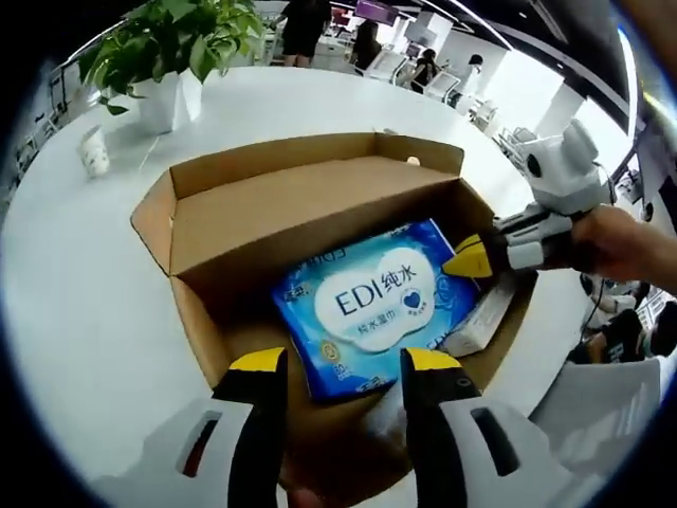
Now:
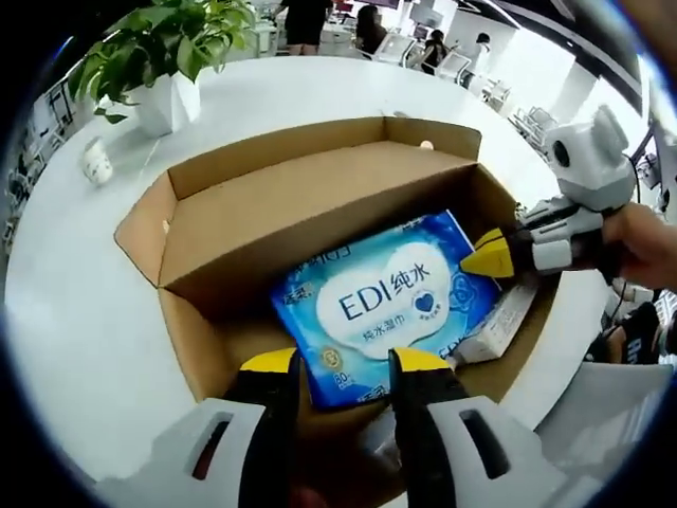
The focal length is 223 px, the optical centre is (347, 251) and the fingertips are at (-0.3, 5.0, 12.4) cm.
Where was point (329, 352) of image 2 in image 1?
[327, 345]
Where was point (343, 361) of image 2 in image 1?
[340, 353]
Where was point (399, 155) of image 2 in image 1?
[388, 168]
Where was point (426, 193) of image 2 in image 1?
[412, 203]
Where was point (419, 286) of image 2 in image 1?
[407, 285]
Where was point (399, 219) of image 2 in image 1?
[388, 226]
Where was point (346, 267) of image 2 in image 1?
[341, 267]
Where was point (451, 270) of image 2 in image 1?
[434, 272]
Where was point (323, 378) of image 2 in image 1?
[322, 369]
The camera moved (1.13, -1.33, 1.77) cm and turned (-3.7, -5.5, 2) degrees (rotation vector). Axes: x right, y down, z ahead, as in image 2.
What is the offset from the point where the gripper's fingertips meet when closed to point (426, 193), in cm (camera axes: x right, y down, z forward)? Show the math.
Match in image 1: (412, 203)
Lens distortion: too large to triangulate
Depth ≈ 18.1 cm
Right of the camera ≈ 6.9 cm
Down from the camera ≈ -5.1 cm
From the fingertips = (right, down, depth) - fingertips = (6.9, -5.1, 18.1) - (-0.3, 5.0, 12.4) = (7.2, -10.1, 5.7) cm
If I closed now, would that point be between the fingertips? no
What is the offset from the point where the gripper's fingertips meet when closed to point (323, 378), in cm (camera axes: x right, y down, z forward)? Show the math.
Match in image 1: (322, 369)
Lens distortion: too large to triangulate
Depth ≈ 13.1 cm
Right of the camera ≈ -1.6 cm
Down from the camera ≈ 8.4 cm
From the fingertips = (right, down, depth) - fingertips = (-1.6, 8.4, 13.1) - (-0.3, 5.0, 12.4) = (-1.3, 3.4, 0.7) cm
If I closed now, would that point be between the fingertips? no
